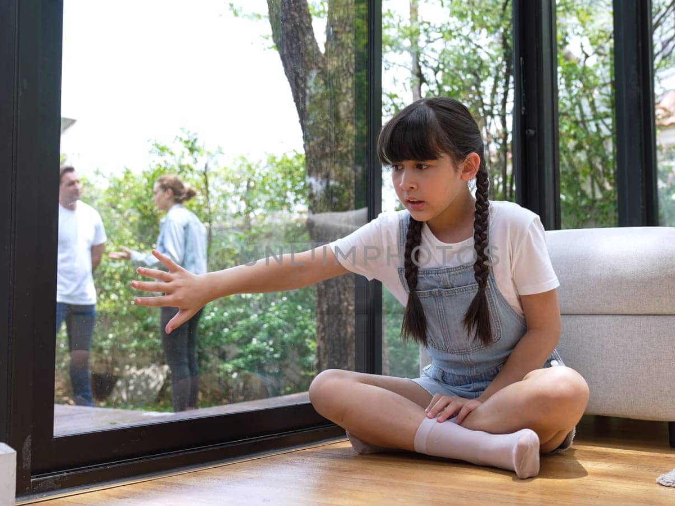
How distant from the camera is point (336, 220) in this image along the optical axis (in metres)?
2.16

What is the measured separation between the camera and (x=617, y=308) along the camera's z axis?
189 cm

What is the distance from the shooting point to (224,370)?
1.92 m

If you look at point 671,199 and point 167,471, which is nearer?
point 167,471

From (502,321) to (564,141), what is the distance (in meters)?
1.76

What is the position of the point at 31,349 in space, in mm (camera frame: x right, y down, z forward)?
(-540, 171, 1360)

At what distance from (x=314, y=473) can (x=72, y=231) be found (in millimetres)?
726

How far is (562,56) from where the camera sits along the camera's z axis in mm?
3187

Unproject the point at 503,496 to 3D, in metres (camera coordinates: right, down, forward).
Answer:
(0.28, 0.42, 1.28)

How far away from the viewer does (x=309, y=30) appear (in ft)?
6.90

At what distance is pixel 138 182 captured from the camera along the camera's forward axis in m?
2.07

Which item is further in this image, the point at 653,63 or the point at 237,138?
the point at 653,63

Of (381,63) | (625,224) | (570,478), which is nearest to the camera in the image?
(570,478)

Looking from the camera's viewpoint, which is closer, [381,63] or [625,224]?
[381,63]

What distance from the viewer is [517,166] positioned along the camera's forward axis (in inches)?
118

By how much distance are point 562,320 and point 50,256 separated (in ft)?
4.20

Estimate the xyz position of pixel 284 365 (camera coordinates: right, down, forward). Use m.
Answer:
(-0.14, 0.30, 2.05)

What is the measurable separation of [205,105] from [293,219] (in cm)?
38

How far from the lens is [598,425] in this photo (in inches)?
88.3

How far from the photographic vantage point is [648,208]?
3320mm

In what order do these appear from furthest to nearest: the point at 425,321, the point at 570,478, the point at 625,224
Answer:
the point at 625,224 > the point at 425,321 > the point at 570,478

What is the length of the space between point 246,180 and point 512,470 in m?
1.01

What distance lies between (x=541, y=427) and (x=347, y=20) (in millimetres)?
1295
